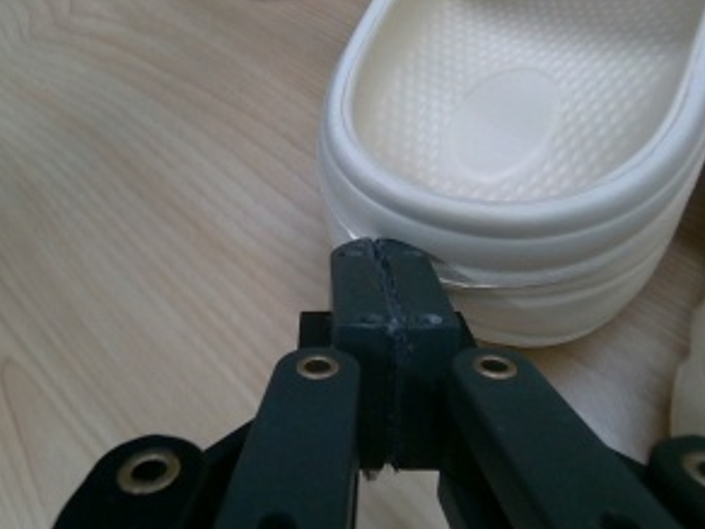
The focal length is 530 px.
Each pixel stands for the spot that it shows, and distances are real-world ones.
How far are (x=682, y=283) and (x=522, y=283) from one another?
7.2cm

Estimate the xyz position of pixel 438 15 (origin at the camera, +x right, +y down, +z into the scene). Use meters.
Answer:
(0.028, -0.080, 0.169)

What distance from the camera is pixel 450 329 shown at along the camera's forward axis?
0.08 m

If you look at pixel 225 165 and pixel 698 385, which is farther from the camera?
pixel 225 165

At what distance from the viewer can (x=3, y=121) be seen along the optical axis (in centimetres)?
24.3

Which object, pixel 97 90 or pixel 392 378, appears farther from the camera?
pixel 97 90

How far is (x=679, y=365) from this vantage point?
0.450 feet

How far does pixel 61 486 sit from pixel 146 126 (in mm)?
144

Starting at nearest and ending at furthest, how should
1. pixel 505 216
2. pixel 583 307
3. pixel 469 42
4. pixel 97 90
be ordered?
pixel 505 216, pixel 583 307, pixel 469 42, pixel 97 90

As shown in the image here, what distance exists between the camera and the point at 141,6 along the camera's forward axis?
27.2 centimetres

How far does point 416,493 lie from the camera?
5.18 inches

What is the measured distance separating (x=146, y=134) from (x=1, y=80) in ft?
0.36

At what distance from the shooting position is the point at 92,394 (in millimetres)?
162

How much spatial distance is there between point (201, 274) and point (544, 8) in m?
0.14

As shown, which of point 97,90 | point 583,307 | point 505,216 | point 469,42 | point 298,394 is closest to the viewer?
point 298,394

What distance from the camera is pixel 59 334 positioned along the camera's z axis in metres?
0.18

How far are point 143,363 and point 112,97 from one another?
138 mm

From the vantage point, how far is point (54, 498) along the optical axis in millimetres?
148

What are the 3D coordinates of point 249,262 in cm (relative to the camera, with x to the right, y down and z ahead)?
(-3.5, -0.1, 17.7)

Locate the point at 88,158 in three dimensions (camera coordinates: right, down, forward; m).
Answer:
(-0.113, -0.045, 0.219)

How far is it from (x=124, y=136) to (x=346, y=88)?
0.13 meters

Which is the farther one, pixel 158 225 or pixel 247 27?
pixel 247 27

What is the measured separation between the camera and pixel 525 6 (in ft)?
0.54
